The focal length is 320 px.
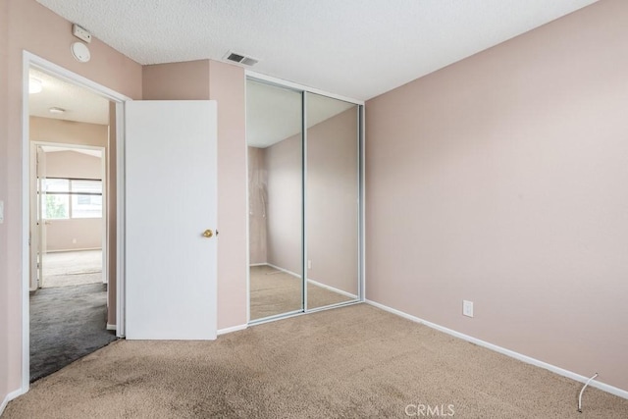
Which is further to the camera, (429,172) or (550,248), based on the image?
(429,172)

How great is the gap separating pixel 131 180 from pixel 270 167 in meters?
1.29

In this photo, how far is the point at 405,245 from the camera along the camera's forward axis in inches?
132

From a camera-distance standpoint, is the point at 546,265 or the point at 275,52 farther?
the point at 275,52

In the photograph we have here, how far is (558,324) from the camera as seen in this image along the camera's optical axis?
2213 mm

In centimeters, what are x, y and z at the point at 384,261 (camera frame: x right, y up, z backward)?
(80, -60, -364)

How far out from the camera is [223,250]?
292cm

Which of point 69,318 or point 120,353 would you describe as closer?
point 120,353

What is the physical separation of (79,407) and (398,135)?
3373mm

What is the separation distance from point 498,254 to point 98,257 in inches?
317

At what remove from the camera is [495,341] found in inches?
101

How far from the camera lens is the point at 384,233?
11.9 ft

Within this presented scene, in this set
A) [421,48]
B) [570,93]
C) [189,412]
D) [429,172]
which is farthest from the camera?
[429,172]

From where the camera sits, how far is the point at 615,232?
6.43 feet

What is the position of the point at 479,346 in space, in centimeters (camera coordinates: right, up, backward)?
(137, -114, -263)

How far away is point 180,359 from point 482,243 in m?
2.58

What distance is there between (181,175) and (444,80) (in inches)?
99.2

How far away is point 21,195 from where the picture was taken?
1944 mm

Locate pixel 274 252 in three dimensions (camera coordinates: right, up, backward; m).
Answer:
(-0.43, -0.47, -3.44)

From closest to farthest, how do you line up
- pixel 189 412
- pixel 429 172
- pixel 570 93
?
pixel 189 412, pixel 570 93, pixel 429 172

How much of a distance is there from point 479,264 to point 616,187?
1.05 metres

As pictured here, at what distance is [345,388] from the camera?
2037 mm

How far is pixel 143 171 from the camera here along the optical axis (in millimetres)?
2697
